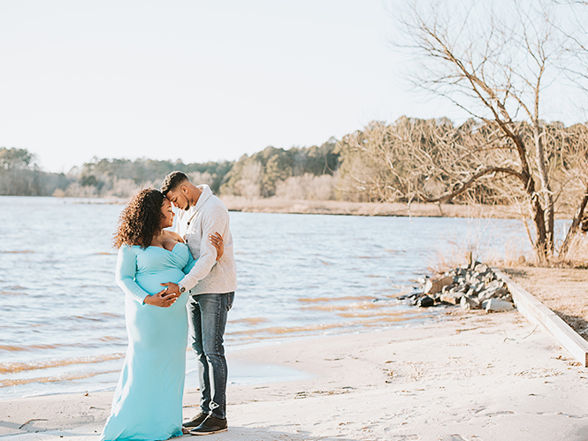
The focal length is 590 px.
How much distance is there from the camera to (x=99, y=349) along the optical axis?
1000 cm

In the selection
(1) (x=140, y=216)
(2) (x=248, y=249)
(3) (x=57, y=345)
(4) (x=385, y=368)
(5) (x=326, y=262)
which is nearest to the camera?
(1) (x=140, y=216)

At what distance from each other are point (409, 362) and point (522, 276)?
7.52 meters

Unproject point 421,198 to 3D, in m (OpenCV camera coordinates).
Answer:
(3.52, -0.61, 16.31)

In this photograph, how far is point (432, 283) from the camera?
1576cm

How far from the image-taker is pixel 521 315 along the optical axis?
11.0 m

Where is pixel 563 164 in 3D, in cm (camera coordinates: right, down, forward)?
(859, -177, 1872)

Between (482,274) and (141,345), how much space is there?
1258 cm

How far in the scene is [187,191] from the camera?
525 centimetres

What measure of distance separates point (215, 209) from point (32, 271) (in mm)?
17797

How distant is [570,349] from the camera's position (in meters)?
7.24

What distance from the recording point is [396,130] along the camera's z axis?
1737 centimetres

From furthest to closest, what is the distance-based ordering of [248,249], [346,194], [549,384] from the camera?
[346,194] > [248,249] > [549,384]

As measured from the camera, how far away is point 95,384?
7770mm

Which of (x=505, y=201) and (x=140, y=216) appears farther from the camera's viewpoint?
(x=505, y=201)

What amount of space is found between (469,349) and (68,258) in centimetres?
2055

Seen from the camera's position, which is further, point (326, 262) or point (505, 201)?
point (326, 262)

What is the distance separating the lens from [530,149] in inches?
711

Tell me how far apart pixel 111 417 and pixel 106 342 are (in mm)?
5977

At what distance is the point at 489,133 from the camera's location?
58.6ft

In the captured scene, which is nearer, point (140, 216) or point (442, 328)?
point (140, 216)

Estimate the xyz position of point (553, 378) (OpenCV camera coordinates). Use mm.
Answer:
(2716, 1659, 6122)

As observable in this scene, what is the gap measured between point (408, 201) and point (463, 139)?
2862mm
